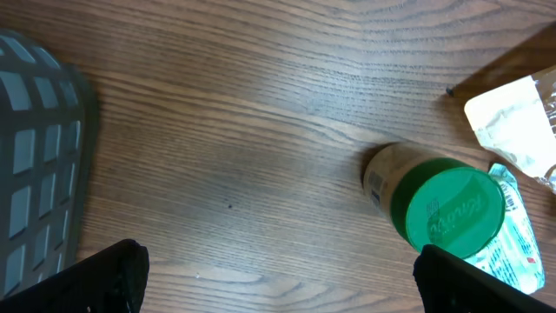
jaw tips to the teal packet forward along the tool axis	11.3 centimeters
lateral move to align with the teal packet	Right by 20.5 centimeters
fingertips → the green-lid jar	13.0 centimeters
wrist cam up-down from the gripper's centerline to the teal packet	Down by 11.9 centimeters
